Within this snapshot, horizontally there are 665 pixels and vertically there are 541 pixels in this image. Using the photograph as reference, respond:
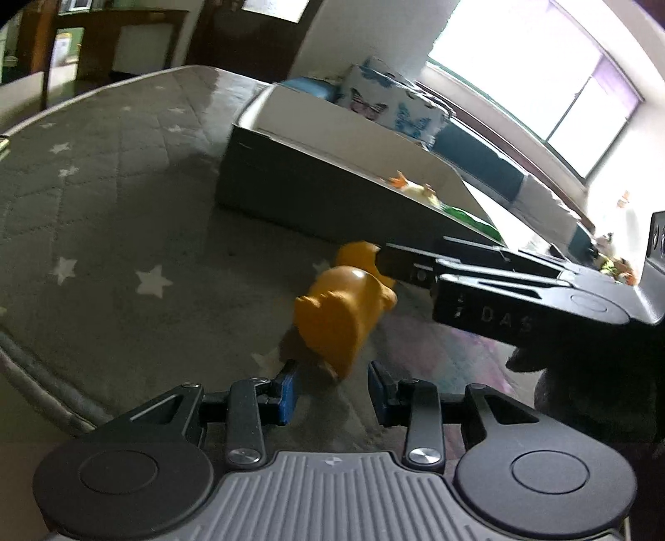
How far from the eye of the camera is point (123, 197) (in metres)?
0.201

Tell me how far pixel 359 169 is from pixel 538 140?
9.449 feet

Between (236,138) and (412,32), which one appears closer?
(236,138)

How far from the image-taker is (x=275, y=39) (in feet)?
5.410

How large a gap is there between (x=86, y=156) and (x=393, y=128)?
5.270 feet

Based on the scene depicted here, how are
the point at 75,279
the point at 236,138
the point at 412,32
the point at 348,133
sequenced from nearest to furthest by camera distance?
the point at 75,279, the point at 236,138, the point at 348,133, the point at 412,32

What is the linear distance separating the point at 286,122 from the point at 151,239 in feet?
0.816

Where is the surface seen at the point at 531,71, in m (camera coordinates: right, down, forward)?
(1.754, -1.981, 1.801)

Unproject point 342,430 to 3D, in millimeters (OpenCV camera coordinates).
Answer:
(4, 78, 164)

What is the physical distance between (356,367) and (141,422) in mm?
150

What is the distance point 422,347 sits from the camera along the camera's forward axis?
235 mm

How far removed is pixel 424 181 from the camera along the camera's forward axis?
1.378 feet

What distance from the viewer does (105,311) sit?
0.471ft

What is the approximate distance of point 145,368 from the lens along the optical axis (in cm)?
13.8

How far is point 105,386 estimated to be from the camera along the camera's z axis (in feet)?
0.395

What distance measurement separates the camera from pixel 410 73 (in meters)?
1.590

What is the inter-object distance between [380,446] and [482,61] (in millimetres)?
2984

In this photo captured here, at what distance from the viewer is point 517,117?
7.007 ft

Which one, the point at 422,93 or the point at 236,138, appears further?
the point at 422,93

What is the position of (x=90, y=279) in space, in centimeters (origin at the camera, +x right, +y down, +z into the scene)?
(-15.4, -0.9, 15.0)

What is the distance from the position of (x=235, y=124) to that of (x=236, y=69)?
238.1 cm

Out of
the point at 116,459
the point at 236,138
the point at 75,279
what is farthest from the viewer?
the point at 236,138

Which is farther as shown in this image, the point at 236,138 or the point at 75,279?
the point at 236,138
